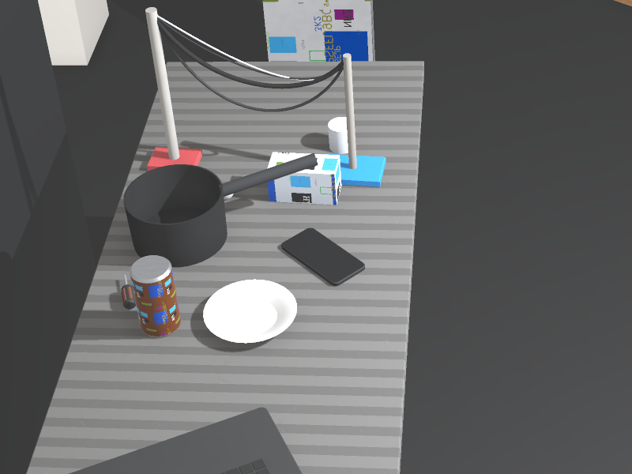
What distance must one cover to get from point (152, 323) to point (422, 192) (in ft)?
5.64

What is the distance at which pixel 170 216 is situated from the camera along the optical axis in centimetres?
235.8

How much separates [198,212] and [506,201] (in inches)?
58.35

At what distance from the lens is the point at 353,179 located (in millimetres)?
2393

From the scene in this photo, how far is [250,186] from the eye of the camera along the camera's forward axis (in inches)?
89.36

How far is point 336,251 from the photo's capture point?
7.374 ft

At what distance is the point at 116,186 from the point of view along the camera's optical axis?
3.82 m

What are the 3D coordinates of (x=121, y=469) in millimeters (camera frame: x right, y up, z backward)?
(-278, -332, -1894)

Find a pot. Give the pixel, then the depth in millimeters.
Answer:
(187, 202), 2370 millimeters

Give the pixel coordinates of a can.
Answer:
(155, 295)

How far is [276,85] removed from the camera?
233.5cm

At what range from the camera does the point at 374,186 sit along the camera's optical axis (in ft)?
7.85

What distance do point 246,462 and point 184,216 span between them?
23.78 inches

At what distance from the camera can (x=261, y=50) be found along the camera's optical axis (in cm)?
435.0

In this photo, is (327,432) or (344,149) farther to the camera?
(344,149)

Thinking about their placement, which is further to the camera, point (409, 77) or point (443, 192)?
point (443, 192)

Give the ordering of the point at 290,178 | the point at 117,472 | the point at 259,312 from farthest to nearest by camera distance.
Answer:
the point at 290,178, the point at 259,312, the point at 117,472

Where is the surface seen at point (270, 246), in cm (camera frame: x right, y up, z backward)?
(-7.8, -1.7, -228.2)

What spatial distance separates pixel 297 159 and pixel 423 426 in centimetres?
98.2
